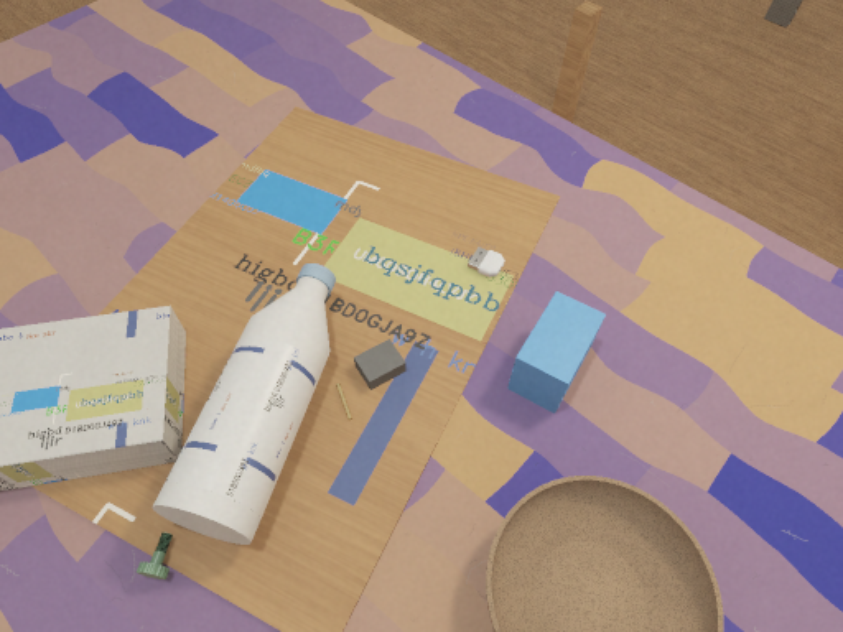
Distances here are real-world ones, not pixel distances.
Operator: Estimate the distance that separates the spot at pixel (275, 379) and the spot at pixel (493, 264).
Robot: 0.23 m
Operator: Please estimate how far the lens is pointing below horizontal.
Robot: 56°
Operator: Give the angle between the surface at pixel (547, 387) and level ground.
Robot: 90°
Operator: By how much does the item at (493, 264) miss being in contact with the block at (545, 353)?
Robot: 0.06 m
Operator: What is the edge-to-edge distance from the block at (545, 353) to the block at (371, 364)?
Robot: 0.08 m
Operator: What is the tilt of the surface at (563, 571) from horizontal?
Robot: 0°
